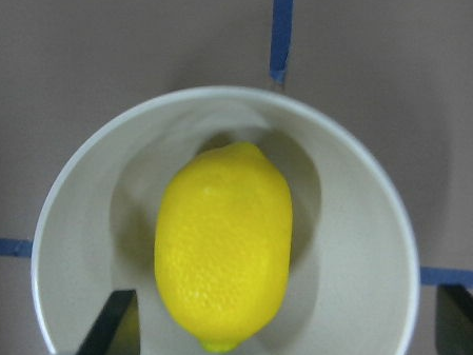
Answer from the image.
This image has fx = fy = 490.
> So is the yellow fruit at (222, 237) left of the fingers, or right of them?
left
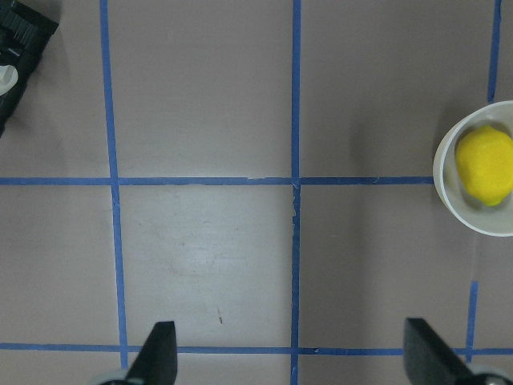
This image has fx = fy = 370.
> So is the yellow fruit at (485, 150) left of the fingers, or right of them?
right
